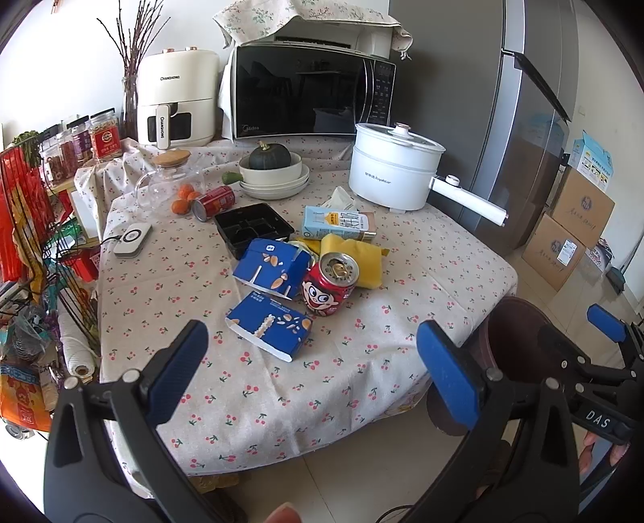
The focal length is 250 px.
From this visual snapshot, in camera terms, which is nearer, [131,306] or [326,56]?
[131,306]

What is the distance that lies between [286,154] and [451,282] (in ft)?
1.467

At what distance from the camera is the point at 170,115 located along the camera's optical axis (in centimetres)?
49.0

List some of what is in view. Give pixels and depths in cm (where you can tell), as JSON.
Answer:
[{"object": "yellow sponge", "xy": [358, 258]}, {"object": "desk", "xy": [423, 282], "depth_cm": 37.8}, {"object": "black tray", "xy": [254, 231]}, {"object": "red can", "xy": [328, 288], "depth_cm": 26.9}]

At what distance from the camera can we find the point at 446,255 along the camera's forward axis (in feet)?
1.473

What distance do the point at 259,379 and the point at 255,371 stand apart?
0.011 metres

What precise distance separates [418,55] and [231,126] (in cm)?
69.7

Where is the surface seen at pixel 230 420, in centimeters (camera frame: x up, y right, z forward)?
(-17.1, -8.3, 20.2)

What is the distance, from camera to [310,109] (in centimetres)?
57.0

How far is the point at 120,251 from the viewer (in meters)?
0.356

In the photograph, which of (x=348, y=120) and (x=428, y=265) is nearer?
(x=428, y=265)

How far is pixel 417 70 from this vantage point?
638 mm

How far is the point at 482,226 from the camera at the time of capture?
63.6 cm

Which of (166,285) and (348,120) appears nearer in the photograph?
(166,285)

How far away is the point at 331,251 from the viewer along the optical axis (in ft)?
1.075

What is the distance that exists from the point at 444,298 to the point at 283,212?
36.2 cm

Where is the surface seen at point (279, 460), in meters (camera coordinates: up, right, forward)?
(-0.242, -0.038, 0.212)

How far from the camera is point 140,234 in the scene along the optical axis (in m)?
0.396
